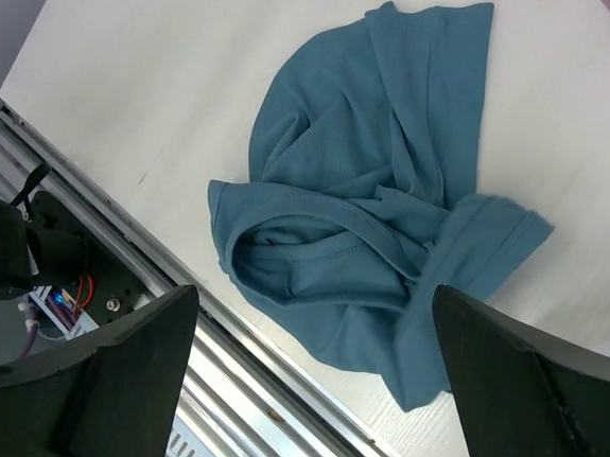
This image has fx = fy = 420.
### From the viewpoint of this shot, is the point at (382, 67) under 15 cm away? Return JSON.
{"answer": false}

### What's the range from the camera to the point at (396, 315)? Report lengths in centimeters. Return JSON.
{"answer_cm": 33.5}

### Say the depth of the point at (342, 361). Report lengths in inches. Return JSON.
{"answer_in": 13.9}

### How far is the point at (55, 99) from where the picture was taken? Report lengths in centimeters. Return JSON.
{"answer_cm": 53.5}

